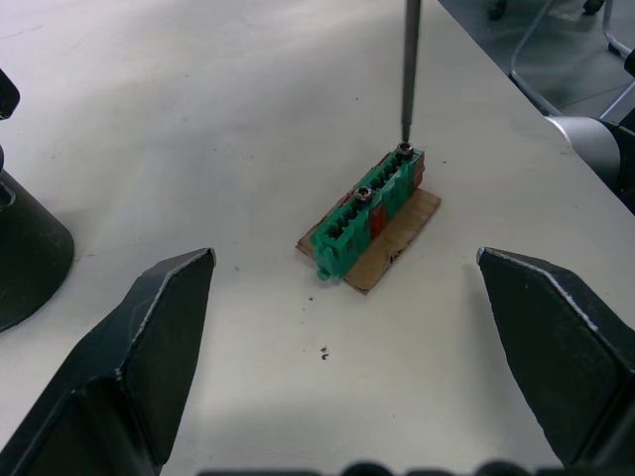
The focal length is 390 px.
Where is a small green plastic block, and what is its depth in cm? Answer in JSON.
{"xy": [355, 222], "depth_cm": 10.8}
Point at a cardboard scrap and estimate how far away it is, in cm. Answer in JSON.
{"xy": [418, 210], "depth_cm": 12.6}
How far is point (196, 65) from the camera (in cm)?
20.5
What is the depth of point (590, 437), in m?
0.063
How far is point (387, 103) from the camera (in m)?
0.163
